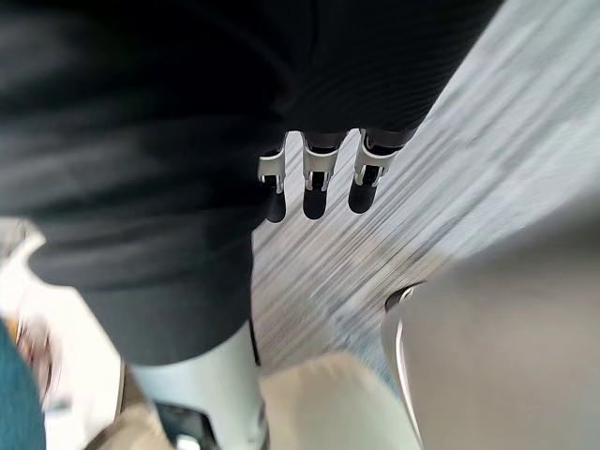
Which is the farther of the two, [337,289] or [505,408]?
[337,289]

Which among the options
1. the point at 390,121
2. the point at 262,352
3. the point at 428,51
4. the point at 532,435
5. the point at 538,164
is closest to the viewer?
the point at 428,51

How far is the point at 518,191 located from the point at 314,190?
490 mm

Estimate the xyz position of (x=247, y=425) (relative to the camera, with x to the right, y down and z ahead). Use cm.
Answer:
(-1.1, 4.5, 6.8)

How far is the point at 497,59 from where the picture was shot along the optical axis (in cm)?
54.3

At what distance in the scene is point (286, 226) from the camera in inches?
26.77

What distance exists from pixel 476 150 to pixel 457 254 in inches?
7.86

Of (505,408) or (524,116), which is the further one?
(524,116)

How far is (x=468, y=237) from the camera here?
20.23 inches

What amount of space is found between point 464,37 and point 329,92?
30mm

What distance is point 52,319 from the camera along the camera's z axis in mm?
564

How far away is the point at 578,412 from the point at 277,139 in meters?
0.166

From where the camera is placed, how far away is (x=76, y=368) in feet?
1.659

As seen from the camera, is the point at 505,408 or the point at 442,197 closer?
the point at 505,408

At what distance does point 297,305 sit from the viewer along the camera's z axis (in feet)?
2.077

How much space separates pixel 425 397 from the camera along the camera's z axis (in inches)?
6.73

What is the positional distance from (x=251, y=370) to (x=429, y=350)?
140 mm

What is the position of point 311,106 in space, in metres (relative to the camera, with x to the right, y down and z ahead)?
(0.005, -0.034, 0.074)

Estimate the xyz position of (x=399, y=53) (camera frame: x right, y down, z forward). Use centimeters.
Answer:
(2.3, -4.0, 6.1)

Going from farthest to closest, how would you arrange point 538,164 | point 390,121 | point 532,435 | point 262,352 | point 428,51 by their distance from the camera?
point 262,352
point 538,164
point 532,435
point 390,121
point 428,51

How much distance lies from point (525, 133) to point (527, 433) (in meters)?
0.552

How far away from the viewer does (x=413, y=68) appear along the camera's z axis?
6.6cm

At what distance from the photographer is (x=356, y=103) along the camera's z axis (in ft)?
0.249
